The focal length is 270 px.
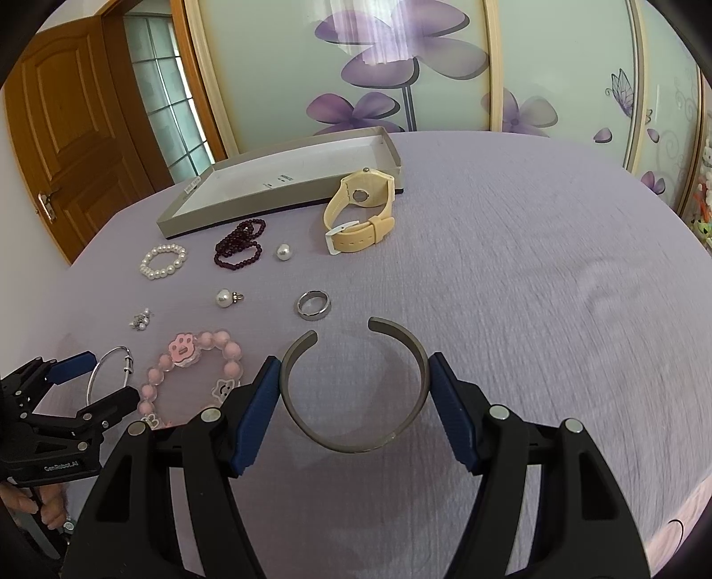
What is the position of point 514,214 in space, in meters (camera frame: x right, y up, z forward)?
(0.147, 0.069, 0.216)

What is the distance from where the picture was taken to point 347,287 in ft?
0.599

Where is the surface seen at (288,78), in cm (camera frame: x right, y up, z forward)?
(-18.7, 59.0, 58.4)

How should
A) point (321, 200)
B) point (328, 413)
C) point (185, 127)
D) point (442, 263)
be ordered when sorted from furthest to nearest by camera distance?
point (185, 127), point (321, 200), point (442, 263), point (328, 413)

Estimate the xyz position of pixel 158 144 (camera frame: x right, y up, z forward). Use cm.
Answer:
(-150.5, 110.3, 146.8)

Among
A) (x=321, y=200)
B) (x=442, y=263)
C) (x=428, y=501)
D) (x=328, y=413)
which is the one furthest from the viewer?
(x=321, y=200)

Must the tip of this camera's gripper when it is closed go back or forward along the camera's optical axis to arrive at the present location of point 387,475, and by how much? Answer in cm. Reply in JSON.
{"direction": "back", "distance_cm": 2.9}

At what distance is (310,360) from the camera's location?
0.148 meters

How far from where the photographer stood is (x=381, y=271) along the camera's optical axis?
0.189m

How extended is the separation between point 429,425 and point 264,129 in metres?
0.856

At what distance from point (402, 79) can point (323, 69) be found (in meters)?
0.219

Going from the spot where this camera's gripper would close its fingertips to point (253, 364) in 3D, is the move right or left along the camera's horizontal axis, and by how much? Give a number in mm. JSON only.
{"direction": "left", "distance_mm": 61}

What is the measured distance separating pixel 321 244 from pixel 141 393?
0.184 metres

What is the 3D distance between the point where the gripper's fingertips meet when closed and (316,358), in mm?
30

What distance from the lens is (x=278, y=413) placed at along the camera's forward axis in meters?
0.127

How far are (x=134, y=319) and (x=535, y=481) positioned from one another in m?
0.315

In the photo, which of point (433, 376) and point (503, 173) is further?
point (503, 173)

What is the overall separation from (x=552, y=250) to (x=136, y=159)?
77.99 inches

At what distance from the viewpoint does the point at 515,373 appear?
12.2 cm

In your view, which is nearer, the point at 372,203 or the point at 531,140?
the point at 372,203

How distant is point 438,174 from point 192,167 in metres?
2.483

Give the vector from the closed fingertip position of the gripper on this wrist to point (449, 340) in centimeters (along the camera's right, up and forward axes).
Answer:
(5.1, 0.8, 1.4)

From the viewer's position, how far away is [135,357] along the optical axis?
0.164m

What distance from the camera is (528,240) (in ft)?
0.624

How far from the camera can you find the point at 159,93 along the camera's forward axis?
4.455ft

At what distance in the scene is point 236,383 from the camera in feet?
0.451

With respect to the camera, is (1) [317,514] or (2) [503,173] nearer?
(1) [317,514]
